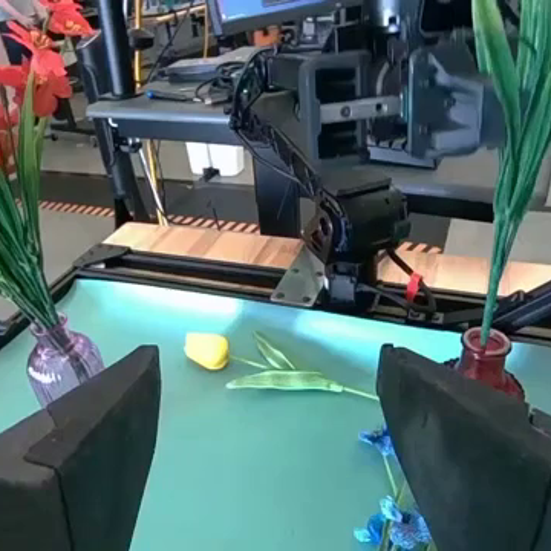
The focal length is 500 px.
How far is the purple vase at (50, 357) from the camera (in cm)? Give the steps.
True size ≈ 5.2 cm
Edge pixels: (28, 372), (85, 336)
Size in pixels = sqrt((85 - 28)^2 + (372 - 336)^2) = 67 px
Distance from the camera = focal length * true size / size in pixels = 500 * 5.2 / 67 = 38.8 cm
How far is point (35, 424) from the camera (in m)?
0.069
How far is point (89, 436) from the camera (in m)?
0.066
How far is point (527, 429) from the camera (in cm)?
6.7
